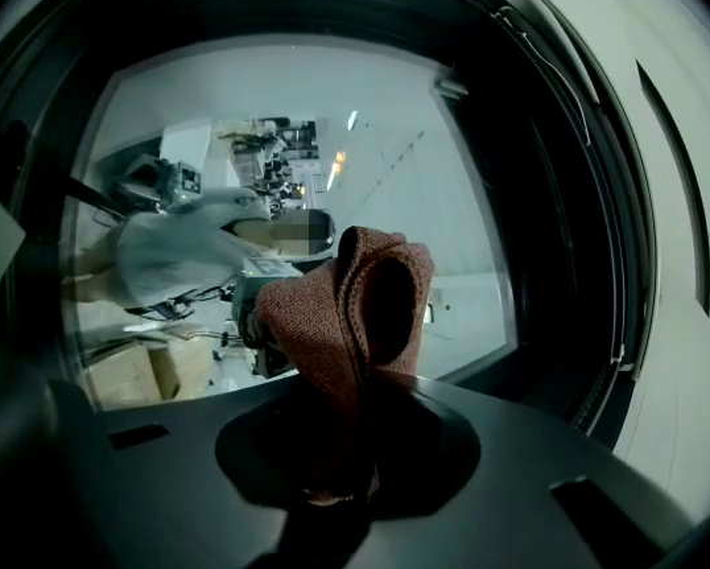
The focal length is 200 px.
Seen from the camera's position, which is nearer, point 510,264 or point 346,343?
point 346,343

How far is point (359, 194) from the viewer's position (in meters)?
3.621

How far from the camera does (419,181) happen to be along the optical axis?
207.3cm

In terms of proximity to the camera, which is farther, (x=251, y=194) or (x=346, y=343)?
(x=251, y=194)

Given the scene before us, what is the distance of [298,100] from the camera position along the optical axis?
0.408 metres

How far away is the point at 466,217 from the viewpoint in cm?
157.9

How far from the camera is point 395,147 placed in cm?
230.7

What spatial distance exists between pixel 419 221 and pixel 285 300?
2385mm

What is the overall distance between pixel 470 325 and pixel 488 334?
206 millimetres

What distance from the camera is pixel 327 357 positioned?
0.086 m

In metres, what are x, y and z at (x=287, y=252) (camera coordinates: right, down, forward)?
(-0.263, -0.121, 0.742)

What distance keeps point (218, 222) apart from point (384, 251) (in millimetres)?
664

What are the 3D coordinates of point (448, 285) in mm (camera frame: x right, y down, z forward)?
(881, 17, 1791)

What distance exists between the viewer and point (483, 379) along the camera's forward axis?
0.805ft

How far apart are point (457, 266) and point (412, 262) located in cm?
192.6

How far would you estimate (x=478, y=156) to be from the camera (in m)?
0.357

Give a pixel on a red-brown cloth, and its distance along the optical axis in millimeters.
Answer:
[329, 317], 93 millimeters

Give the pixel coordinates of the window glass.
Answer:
(197, 140)

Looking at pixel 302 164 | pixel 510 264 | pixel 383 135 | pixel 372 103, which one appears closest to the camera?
pixel 510 264
